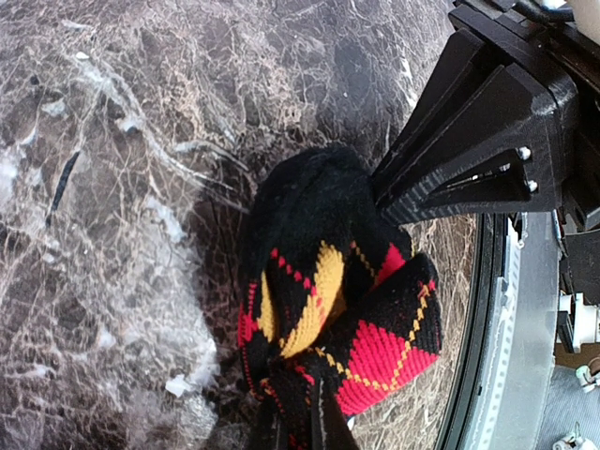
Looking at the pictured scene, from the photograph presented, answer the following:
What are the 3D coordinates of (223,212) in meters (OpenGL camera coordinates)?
(-0.021, 0.004, -0.098)

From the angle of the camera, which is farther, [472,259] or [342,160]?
[472,259]

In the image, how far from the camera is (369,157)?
0.146 meters

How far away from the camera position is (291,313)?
0.087 metres

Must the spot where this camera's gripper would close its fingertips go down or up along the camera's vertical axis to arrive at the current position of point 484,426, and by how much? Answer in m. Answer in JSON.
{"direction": "down", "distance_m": 0.117}

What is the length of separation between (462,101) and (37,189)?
13.7cm

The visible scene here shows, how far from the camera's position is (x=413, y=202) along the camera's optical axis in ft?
0.388

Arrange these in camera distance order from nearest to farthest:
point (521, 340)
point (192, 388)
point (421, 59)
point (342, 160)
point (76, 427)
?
point (76, 427) → point (192, 388) → point (342, 160) → point (421, 59) → point (521, 340)

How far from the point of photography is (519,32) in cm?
8.2

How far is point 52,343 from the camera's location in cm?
6.3

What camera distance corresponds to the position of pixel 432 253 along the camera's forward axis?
0.171m

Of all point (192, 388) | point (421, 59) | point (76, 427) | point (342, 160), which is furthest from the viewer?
point (421, 59)

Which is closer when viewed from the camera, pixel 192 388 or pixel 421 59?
pixel 192 388

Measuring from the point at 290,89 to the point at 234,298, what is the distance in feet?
0.271

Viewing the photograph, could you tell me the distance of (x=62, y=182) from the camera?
70 mm

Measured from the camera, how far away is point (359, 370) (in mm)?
90

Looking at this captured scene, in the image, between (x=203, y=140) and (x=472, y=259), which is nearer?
(x=203, y=140)

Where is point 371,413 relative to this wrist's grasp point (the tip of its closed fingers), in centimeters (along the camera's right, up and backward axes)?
(3.4, -3.2, -3.5)

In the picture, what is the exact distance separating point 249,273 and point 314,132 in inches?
2.70

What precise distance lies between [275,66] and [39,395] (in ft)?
0.450

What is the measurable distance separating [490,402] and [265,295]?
0.259 m

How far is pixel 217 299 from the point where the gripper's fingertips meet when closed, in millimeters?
40

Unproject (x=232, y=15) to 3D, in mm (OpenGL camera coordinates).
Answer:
(-24, 85, -109)

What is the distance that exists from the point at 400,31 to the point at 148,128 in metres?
0.197

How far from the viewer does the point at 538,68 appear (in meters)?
0.073

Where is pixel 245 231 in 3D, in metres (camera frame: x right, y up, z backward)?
(-0.015, -0.002, -0.102)

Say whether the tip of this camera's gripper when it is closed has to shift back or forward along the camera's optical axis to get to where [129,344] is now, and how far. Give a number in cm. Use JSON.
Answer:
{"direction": "back", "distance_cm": 1.7}
